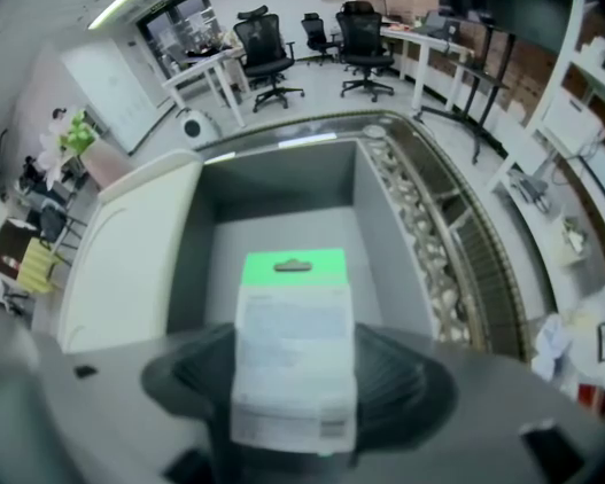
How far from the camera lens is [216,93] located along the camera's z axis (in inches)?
75.96

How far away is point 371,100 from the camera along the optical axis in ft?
5.111

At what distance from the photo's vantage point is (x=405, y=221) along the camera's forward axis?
0.507 ft

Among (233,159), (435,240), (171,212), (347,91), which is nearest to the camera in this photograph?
(171,212)

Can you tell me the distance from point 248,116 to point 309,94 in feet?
2.749

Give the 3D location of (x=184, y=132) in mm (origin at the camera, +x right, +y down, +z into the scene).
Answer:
(-1128, -1070, 1272)

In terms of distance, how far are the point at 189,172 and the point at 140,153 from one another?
12.421 ft

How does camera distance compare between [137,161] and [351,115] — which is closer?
[351,115]

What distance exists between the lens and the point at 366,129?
0.705 feet

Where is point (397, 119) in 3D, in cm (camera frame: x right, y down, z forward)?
(15.3, -19.1, 22.0)

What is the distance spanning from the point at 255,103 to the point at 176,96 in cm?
96.6

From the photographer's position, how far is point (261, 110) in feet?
5.801

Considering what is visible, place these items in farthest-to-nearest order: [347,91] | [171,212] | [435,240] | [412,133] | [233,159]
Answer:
[347,91]
[412,133]
[435,240]
[233,159]
[171,212]

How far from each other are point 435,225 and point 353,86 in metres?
2.335

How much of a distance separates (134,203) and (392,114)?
0.352 meters

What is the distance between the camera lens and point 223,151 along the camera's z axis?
9.59 inches

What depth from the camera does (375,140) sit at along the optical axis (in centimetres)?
20.7

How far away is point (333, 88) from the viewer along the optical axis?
1826 millimetres

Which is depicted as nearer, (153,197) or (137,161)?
(153,197)

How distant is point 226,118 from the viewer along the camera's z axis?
1856 mm

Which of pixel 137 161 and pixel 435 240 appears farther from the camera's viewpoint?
pixel 137 161

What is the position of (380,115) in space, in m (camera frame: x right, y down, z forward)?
(0.126, -0.198, 0.224)

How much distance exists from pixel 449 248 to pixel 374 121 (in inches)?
8.32
